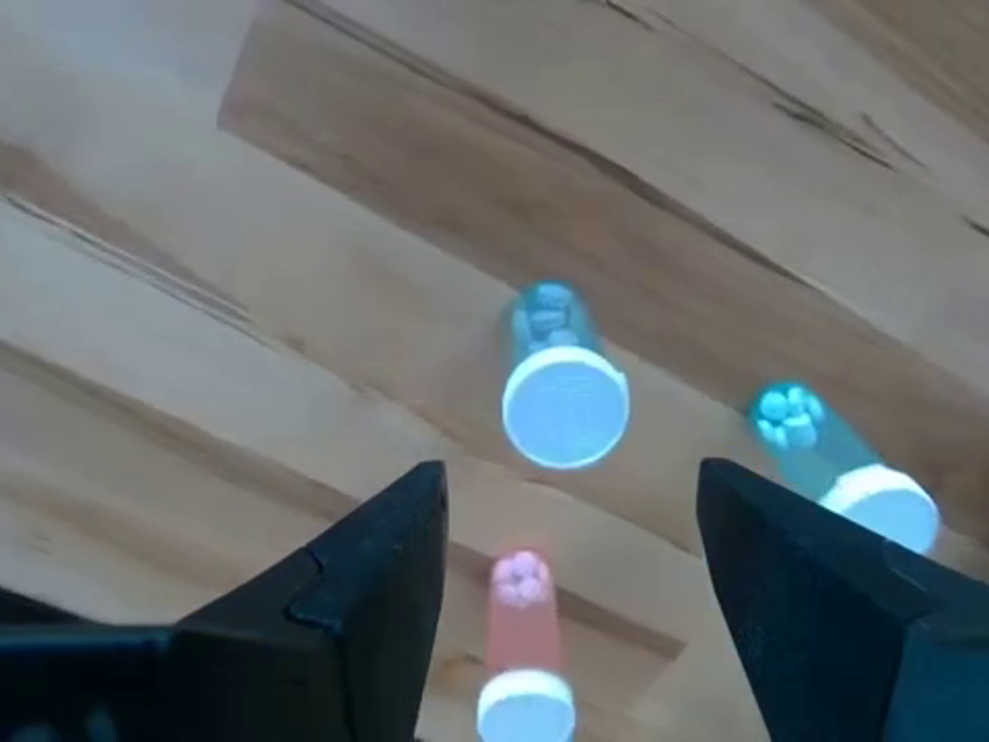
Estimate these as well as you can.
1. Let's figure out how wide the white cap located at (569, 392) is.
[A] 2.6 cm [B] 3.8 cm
A
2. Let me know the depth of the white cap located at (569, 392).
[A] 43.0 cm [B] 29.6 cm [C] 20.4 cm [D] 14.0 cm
D
